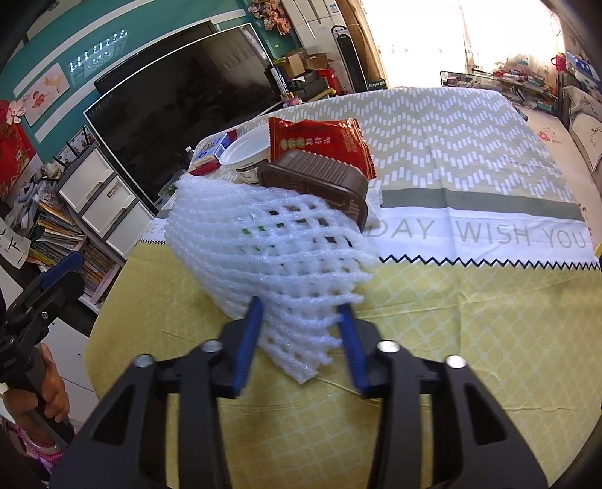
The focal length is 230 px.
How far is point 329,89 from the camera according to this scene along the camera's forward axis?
5.855 feet

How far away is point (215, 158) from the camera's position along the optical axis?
0.38 meters

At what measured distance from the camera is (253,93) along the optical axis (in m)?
3.19

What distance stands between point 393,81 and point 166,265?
2872mm

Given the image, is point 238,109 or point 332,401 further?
point 238,109

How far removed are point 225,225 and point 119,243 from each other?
1.30 m

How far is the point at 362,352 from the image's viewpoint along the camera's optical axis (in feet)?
0.25

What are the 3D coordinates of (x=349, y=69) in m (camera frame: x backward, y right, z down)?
(-1.748, 0.502, -1.742)

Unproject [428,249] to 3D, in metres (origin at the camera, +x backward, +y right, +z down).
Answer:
(-0.147, 0.092, 0.002)

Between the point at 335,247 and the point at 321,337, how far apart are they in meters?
0.05

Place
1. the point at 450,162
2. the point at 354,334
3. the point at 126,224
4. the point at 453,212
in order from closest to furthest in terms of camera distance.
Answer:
1. the point at 354,334
2. the point at 453,212
3. the point at 450,162
4. the point at 126,224

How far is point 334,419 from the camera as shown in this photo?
0.341ft

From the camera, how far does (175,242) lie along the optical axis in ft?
0.50

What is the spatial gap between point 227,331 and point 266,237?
0.05m

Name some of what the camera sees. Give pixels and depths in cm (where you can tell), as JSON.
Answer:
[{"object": "brown plastic tray", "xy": [319, 181], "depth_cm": 12.6}, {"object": "white paper bowl", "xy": [247, 152]}, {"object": "red snack wrapper", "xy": [319, 141], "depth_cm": 20.4}, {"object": "white foam fruit net", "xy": [271, 256]}]

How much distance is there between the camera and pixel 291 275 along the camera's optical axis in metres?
0.12

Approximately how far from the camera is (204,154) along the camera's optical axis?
384 mm

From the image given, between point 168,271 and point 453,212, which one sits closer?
point 453,212
